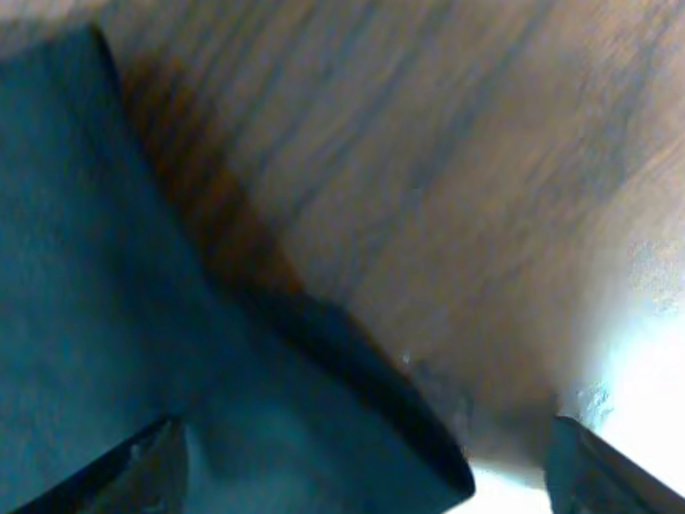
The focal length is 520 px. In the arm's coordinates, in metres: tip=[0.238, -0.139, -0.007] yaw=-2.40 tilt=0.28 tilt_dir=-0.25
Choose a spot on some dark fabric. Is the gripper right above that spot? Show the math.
Dark fabric: pixel (53, 330)
Spot straight below the gripper: (368, 449)
Offset right in the picture ≈ -0.065 m
Offset up in the picture ≈ 0.019 m
Picture right, in the arm's axes = (cos(yaw), sin(yaw)) = (cos(-2.40), sin(-2.40)) = (-0.737, -0.675)
Picture up, in the arm's axes = (-sin(yaw), cos(yaw)) = (0.675, -0.737)
Move = offset right × picture right + offset up × picture up = -0.065 × (-0.737, -0.675) + 0.019 × (0.675, -0.737) = (0.061, 0.030) m
Target = tip + move = (0.238, -0.139) + (0.061, 0.030) = (0.299, -0.109) m
Length of the move = √(0.061² + 0.030²) = 0.068 m
Lined up (within 0.02 m)? 0.068 ≥ 0.02, so no
